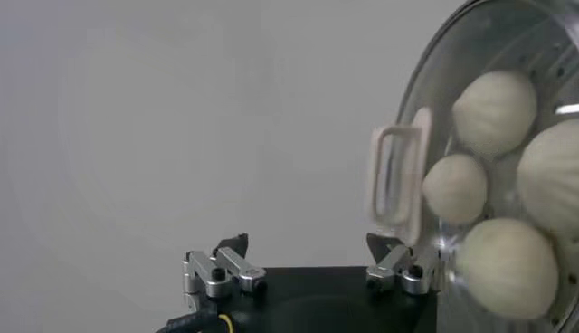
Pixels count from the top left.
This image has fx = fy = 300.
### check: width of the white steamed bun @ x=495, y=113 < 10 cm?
Yes

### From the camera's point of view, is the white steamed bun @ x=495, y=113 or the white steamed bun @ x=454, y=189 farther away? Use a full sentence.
In terms of distance to the camera, between the white steamed bun @ x=454, y=189 and the white steamed bun @ x=495, y=113 the larger belongs to the white steamed bun @ x=454, y=189.

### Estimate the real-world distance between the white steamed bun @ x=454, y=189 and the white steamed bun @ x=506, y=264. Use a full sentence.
The distance separating the white steamed bun @ x=454, y=189 and the white steamed bun @ x=506, y=264 is roughly 10.1 cm.

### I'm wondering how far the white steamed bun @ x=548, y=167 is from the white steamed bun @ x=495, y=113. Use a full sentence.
The distance from the white steamed bun @ x=495, y=113 to the white steamed bun @ x=548, y=167 is 9.3 cm.

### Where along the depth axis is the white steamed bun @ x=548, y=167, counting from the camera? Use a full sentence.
The white steamed bun @ x=548, y=167 appears at a camera distance of 17.7 cm.

